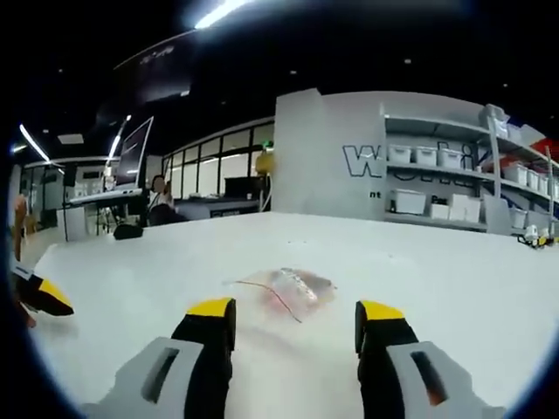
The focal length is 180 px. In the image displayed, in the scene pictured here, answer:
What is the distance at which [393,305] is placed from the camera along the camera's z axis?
16.9cm

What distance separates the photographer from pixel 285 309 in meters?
0.176

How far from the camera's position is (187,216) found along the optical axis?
2241 millimetres

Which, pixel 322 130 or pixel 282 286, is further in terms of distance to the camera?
pixel 322 130

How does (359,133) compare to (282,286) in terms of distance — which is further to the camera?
(359,133)

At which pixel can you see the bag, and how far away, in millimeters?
(292, 290), 195 millimeters

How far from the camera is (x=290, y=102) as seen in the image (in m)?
2.644

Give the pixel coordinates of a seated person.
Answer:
[160, 199]

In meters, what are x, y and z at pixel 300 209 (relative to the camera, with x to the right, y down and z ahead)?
(0.167, -0.139, 2.795)

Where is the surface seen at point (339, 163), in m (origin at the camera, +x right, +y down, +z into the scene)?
(0.706, -0.781, 2.505)

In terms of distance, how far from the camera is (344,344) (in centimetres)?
12.3

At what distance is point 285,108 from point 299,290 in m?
3.133

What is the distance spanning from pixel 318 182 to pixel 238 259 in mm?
2468

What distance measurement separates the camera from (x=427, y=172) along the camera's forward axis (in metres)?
1.936

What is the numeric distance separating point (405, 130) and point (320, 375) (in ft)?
8.622

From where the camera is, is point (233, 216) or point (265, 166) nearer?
point (233, 216)

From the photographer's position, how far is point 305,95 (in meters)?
2.539

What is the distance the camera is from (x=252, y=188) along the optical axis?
2.719 metres

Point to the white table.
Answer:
(454, 288)

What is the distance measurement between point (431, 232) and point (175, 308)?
2.524 feet
